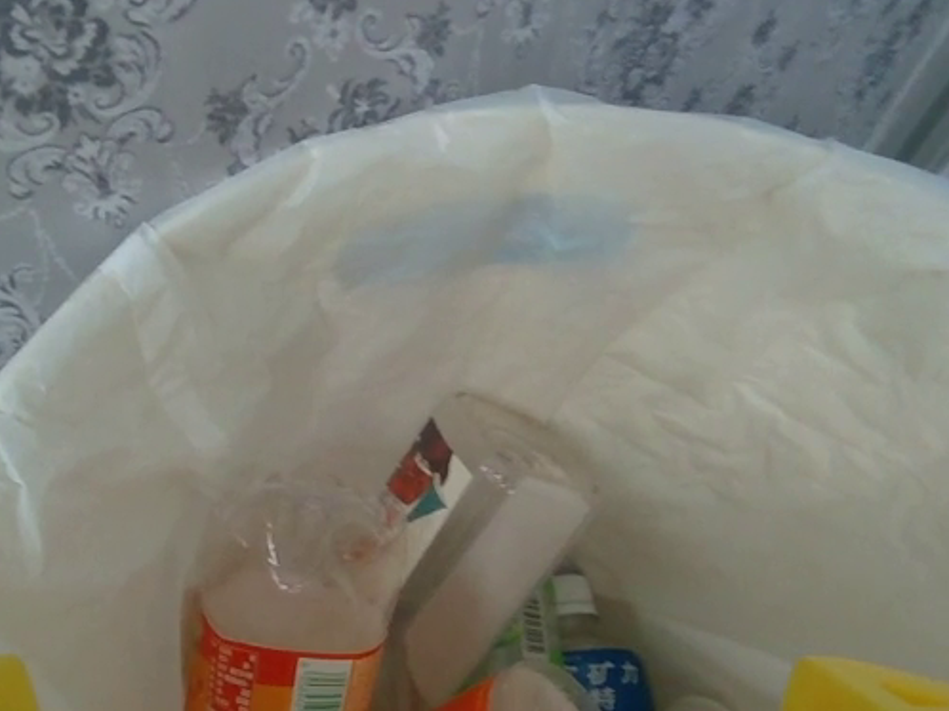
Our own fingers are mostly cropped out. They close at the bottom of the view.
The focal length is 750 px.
**Question:** What is the lateral distance, with direction, from the gripper tips to the bag-lined bin at pixel column 732, row 344? Use centimetres. Digits only. Use signs: + is right.
**Answer:** 10.2

**Question:** how far do I still have to push forward to be even with the white carton at pixel column 490, row 553
Use centimetres. Digits only.
**Answer:** 14.8

**Question:** Tell me whether the white carton at pixel column 490, row 553 sits left of the fingers. True or false?
**Answer:** false

**Question:** Would moving the gripper 20 centimeters in its pointing direction leave it still before the bag-lined bin at pixel column 732, row 344? True or false?
**Answer:** false

